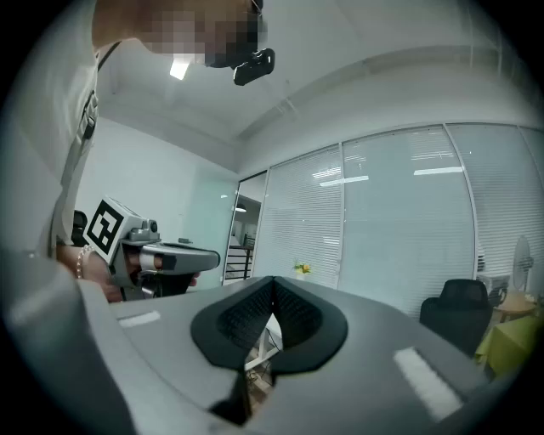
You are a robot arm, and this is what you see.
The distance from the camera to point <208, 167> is 2232mm.
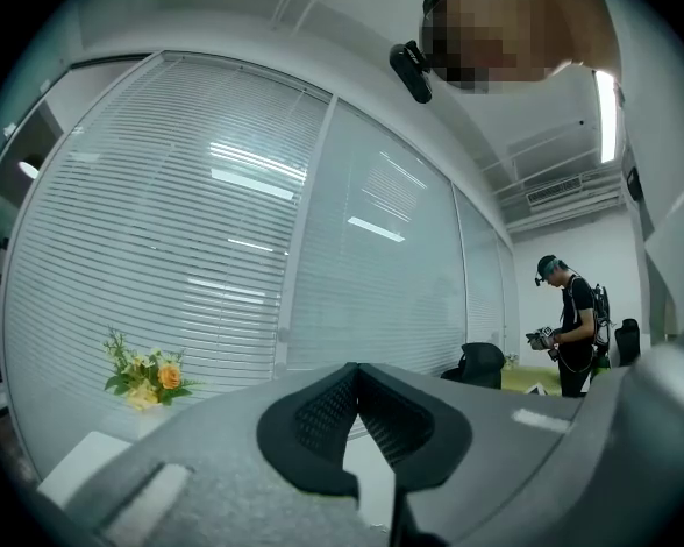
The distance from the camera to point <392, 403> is 68mm.
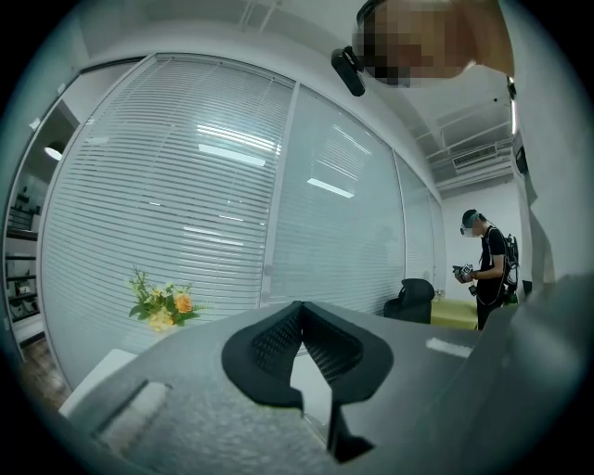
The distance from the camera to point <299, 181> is 605mm.
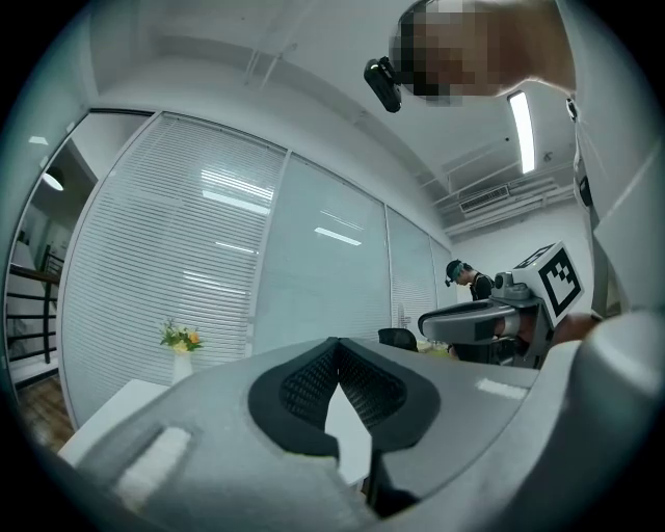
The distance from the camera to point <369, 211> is 1404mm.
